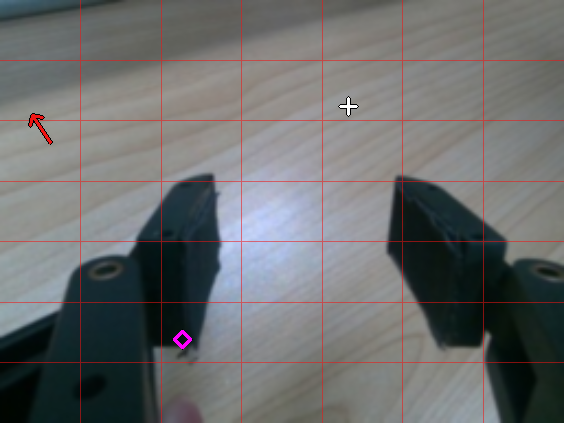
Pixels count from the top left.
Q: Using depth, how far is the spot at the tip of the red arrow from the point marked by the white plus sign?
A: Looks like 13.5 cm.
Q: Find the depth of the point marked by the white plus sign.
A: About 18.8 cm.
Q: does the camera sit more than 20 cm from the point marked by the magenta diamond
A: No
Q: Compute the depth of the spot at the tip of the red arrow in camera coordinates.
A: 14.1 cm.
